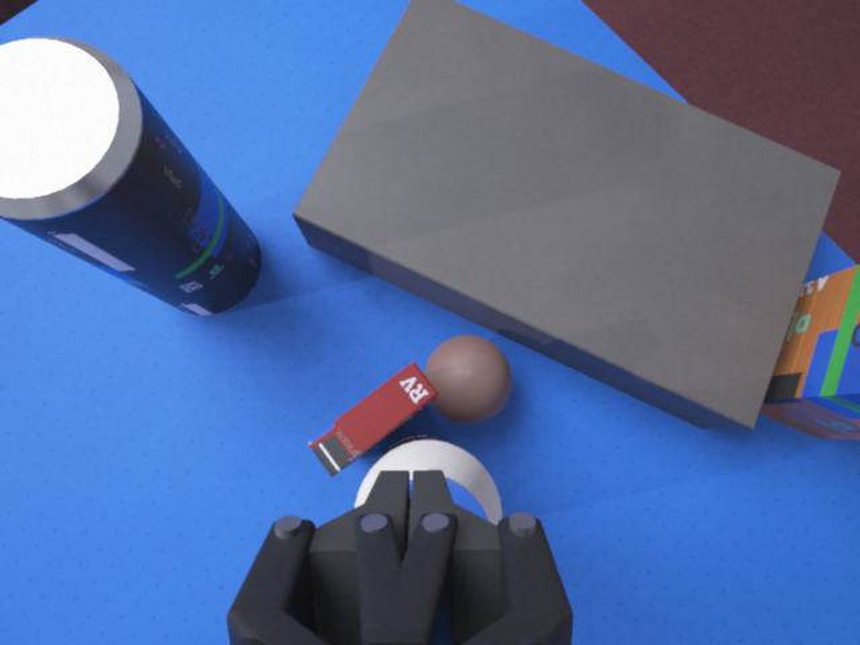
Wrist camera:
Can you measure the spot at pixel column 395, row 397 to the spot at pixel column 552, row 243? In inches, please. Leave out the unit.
4.2
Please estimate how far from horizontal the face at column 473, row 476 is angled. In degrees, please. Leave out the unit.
65
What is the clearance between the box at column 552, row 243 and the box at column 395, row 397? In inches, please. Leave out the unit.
1.6
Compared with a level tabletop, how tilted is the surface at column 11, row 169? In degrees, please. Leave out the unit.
0
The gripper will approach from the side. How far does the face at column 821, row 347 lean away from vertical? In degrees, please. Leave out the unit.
0
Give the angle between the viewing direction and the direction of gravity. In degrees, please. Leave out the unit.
11
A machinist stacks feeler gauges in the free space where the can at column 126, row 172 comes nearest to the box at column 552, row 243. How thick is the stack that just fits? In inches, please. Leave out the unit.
0.9
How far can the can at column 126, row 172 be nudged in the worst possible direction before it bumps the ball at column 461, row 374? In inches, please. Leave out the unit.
3.6
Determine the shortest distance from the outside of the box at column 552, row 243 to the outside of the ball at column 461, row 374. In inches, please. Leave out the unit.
0.4
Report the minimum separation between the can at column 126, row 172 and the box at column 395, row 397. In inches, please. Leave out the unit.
3.2
